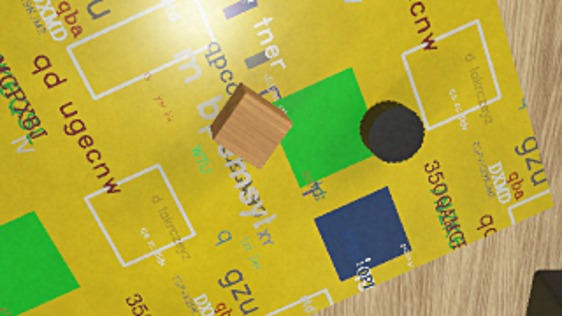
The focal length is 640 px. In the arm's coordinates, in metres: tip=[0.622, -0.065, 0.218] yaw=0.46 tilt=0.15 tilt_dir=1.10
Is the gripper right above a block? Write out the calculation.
Block: at (250, 127)
Spot straight below the gripper: (202, 79)
Gap right in the image ≈ 0.023 m
Gap up in the image ≈ -0.020 m
Image right, in the arm's axes = (cos(yaw), sin(yaw)) = (cos(0.46), sin(0.46)) = (0.896, 0.444)
Image up, in the arm's axes = (-sin(yaw), cos(yaw)) = (-0.444, 0.896)
Move = gap right * image right + gap up * image up = 0.023 * (0.896, 0.444) + (-0.020) * (-0.444, 0.896) = (0.029, -0.008) m
Target = tip + move = (0.622, -0.065) + (0.029, -0.008) = (0.651, -0.073) m
Length of the move = sqrt(0.029^2 + (-0.008)^2) = 0.030 m
Lined up (within 0.02 m)? 0.030 >= 0.02, so no
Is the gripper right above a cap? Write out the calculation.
Cap: at (392, 132)
Spot straight below the gripper: (202, 79)
Gap right in the image ≈ 0.107 m
Gap up in the image ≈ -0.030 m
Image right, in the arm's axes = (cos(yaw), sin(yaw)) = (cos(0.46), sin(0.46)) = (0.896, 0.444)
Image up, in the arm's axes = (-sin(yaw), cos(yaw)) = (-0.444, 0.896)
Move = gap right * image right + gap up * image up = 0.107 * (0.896, 0.444) + (-0.030) * (-0.444, 0.896) = (0.109, 0.021) m
Target = tip + move = (0.622, -0.065) + (0.109, 0.021) = (0.731, -0.044) m
Length of the move = sqrt(0.109^2 + 0.021^2) = 0.111 m
Lined up (within 0.02 m)? 0.111 >= 0.02, so no
